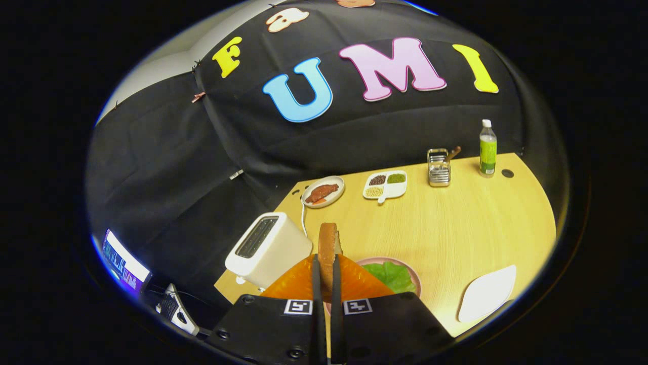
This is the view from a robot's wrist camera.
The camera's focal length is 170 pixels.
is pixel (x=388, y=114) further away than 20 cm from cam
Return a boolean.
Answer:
True
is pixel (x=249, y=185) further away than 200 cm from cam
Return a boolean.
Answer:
False
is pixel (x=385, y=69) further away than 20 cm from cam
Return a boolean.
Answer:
True
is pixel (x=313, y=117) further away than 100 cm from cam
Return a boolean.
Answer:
False
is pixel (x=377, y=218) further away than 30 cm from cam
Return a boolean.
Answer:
True
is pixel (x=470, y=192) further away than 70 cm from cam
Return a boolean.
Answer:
False
